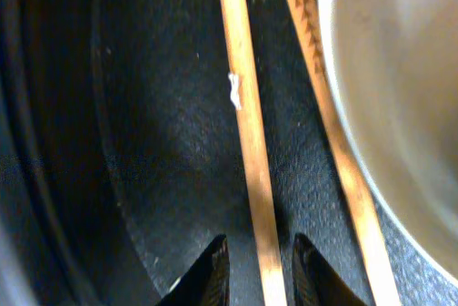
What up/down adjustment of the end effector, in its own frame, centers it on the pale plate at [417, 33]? 6.5 cm up
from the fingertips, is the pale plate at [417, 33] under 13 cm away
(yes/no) yes
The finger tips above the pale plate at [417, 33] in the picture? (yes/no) no
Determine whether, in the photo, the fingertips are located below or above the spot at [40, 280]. above
